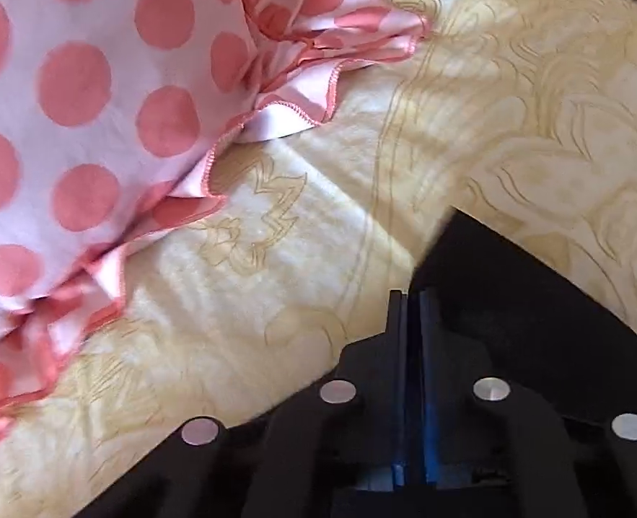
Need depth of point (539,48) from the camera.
6.1 inches

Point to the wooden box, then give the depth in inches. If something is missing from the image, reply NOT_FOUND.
NOT_FOUND

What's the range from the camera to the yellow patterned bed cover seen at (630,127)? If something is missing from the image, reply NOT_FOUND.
4.9 inches

